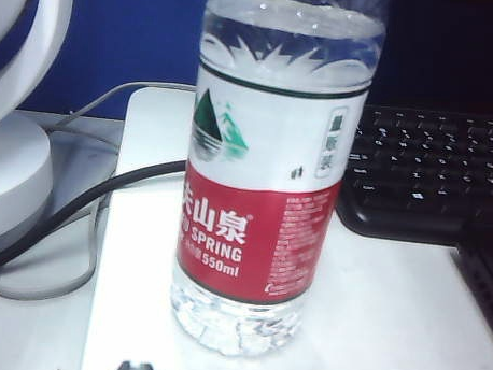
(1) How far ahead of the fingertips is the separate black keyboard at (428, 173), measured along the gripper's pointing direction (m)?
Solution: 0.219
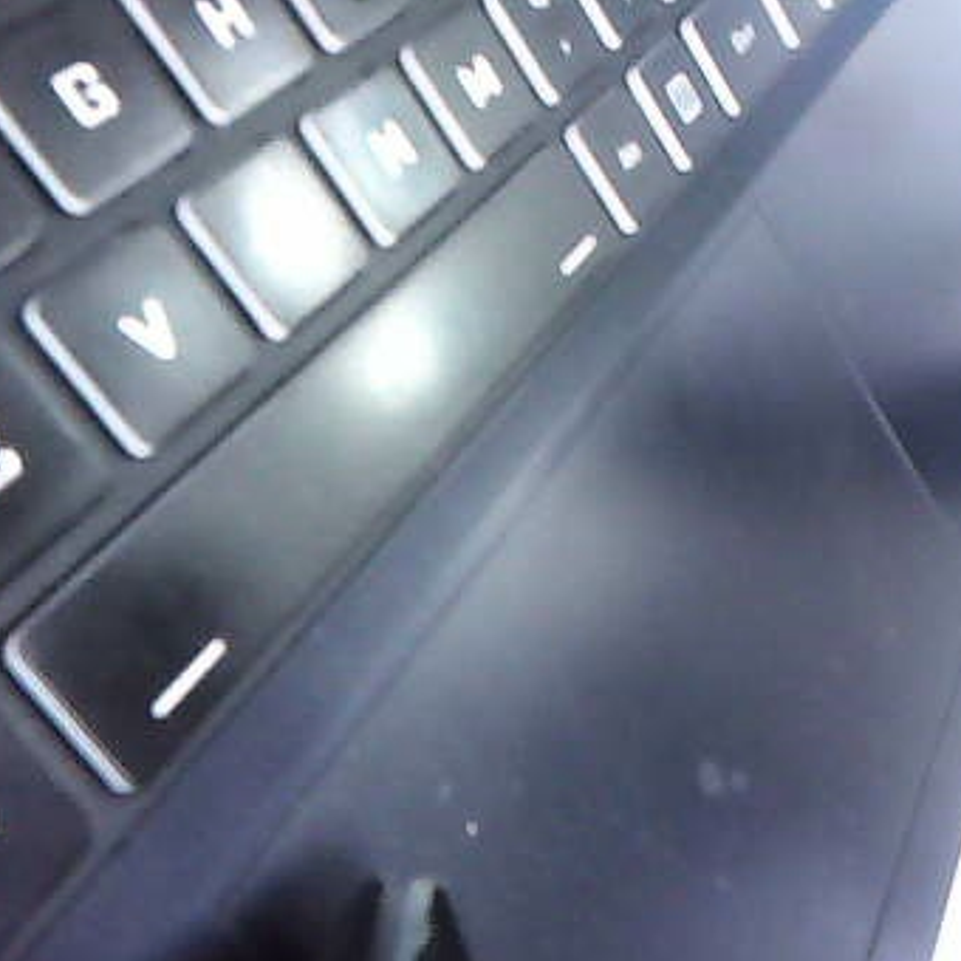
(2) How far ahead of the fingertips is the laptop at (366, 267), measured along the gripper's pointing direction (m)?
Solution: 0.049
